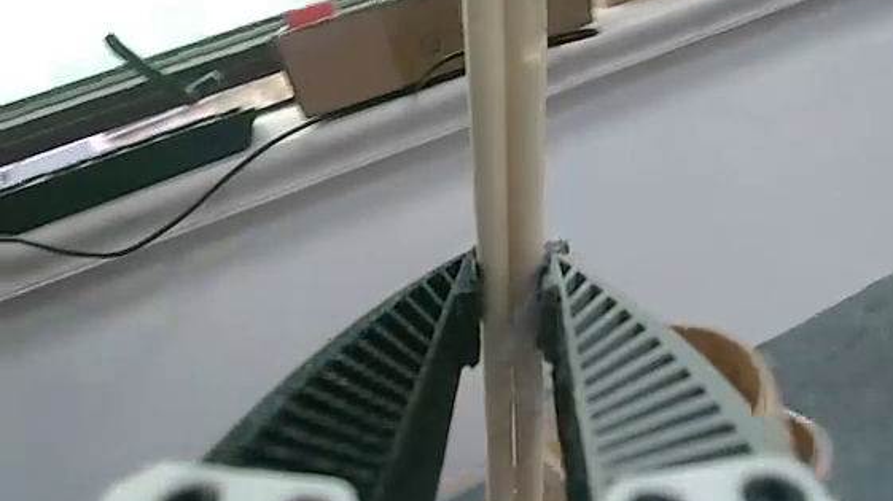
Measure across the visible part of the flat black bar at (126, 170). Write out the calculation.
Physical span: about 2.3 cm
Edges: (119, 150), (134, 192)
Span in the image = sqrt((134 - 119)^2 + (192 - 150)^2) = 45 px
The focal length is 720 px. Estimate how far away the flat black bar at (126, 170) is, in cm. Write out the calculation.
Distance = focal length * physical span / span in the image = 720 * 2.3 / 45 = 36.8 cm
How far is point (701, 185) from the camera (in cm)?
51.0
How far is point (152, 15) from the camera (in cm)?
66.8
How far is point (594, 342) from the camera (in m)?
0.10
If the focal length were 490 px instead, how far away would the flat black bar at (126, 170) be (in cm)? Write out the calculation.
Distance = focal length * physical span / span in the image = 490 * 2.3 / 45 = 25.0 cm
